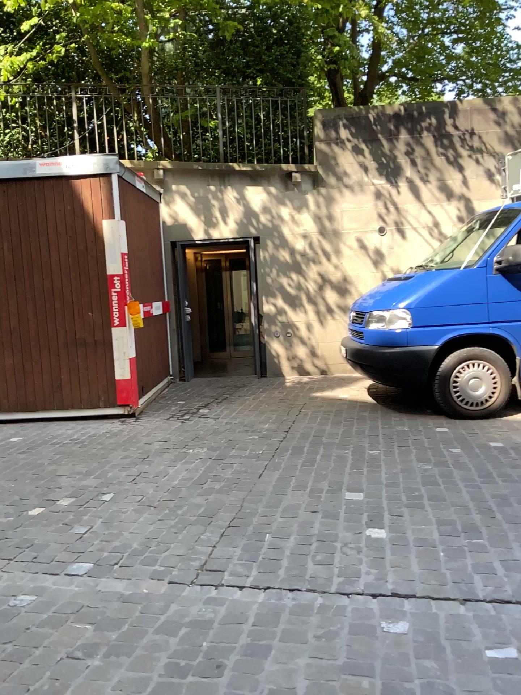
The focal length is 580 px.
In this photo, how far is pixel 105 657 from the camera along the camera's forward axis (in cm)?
186

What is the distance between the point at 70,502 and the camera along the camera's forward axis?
3.36 metres

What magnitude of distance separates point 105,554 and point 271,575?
2.68 ft

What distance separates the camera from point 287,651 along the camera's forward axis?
1.86m

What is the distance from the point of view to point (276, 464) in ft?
12.8

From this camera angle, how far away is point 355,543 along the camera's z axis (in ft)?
8.73

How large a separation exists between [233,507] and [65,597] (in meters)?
1.08

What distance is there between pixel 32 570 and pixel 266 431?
2.42 meters

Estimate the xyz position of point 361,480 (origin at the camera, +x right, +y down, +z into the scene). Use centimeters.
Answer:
(60, 82, 348)

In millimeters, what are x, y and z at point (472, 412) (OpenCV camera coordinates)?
(1799, 574, 4918)

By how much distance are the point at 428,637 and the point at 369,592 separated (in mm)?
351

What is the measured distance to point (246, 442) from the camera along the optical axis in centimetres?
444

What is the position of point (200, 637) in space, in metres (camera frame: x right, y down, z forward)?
(-0.21, 0.99, 1.95)

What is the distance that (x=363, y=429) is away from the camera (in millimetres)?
4656

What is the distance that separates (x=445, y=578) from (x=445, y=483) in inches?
43.4

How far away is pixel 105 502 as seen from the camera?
3.33m

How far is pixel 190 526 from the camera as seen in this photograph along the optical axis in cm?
294
